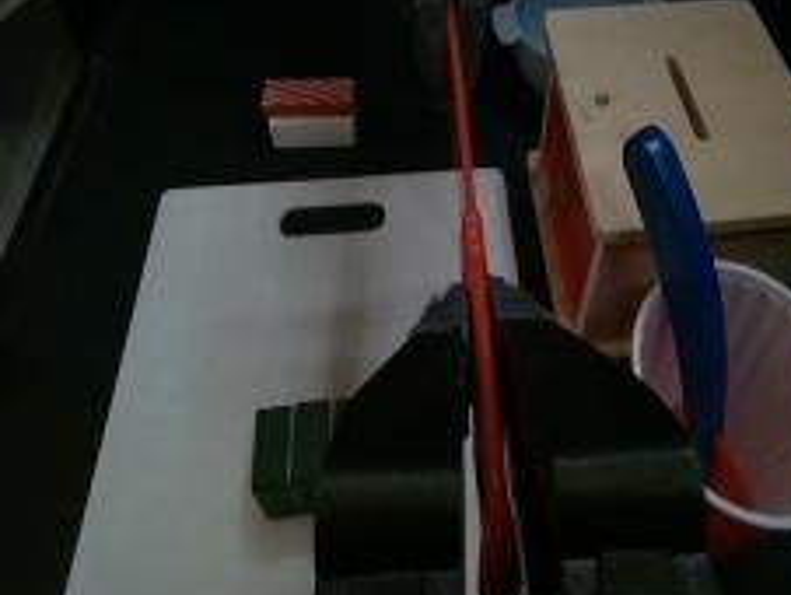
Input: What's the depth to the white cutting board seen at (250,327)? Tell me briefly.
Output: 376 millimeters.
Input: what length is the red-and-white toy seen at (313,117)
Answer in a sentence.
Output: I'd guess 74 millimeters.
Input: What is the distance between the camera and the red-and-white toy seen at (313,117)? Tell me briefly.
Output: Around 447 millimeters.
